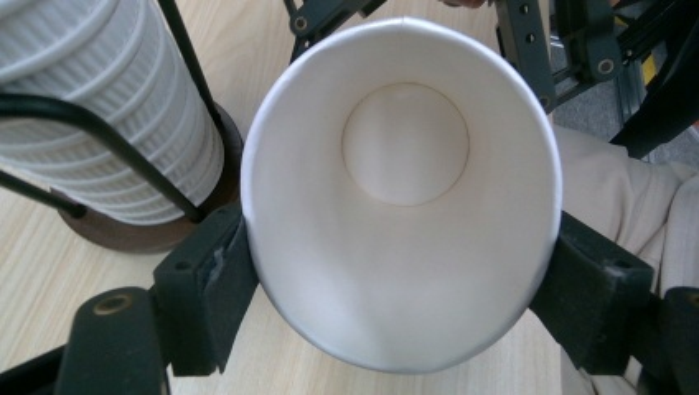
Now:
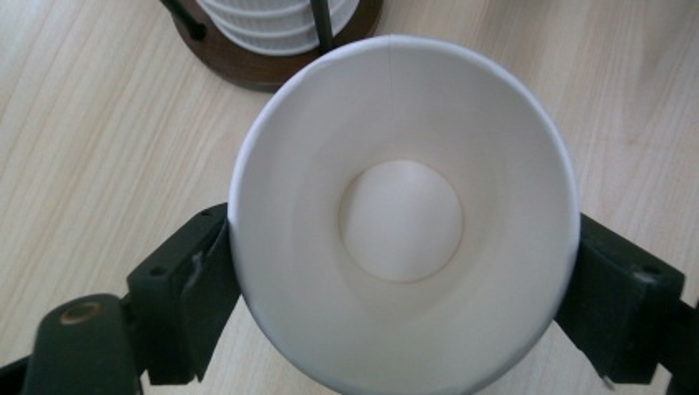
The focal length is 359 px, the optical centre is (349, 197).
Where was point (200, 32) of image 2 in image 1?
[80, 210]
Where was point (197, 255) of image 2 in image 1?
on the gripper
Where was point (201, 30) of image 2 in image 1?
[81, 209]
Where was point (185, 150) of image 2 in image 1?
[64, 320]
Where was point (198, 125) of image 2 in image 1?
[79, 294]
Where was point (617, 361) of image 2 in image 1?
on the gripper
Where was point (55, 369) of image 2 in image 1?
on the gripper
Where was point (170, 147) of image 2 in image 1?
[48, 319]
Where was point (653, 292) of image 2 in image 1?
on the gripper
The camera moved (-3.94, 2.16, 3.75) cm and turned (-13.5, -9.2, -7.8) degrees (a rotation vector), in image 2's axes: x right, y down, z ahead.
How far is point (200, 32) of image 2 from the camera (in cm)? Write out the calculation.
Same point in image 1: (80, 210)
Lens distortion: small
Corrected for the turn = (80, 210) rotated by (13.5, 9.2, 7.8) degrees = (161, 97)
Disparity in y = 97 - 32 = 65 px
Pixels from centre = 97 - 197 = -100 px
Depth = (focal length × move down - pixels from centre × move ahead) / disparity = (359 × 2.16 - (-100) × 3.75) / 65 = (775.44 - (-375)) / 65 = 1150.44 / 65 = 17.7 cm
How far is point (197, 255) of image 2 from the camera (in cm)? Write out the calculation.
Same point in image 1: it moves with the camera, so can't triangulate
Depth ≈ 7.0 cm
